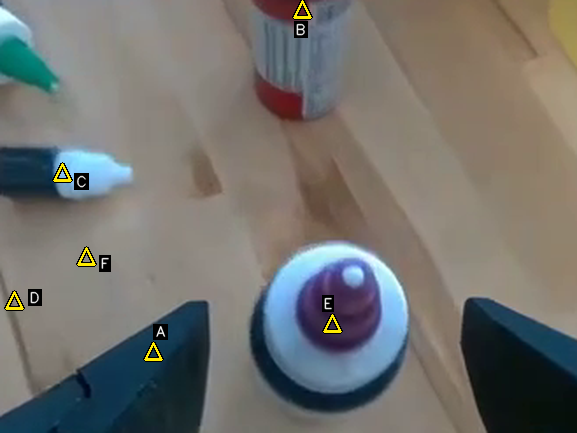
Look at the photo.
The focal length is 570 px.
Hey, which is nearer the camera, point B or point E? Point E.
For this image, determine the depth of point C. 201 mm.
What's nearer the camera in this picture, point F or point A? Point A.
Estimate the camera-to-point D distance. 201 mm.
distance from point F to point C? 31 mm.
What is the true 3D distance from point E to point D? 147 mm.
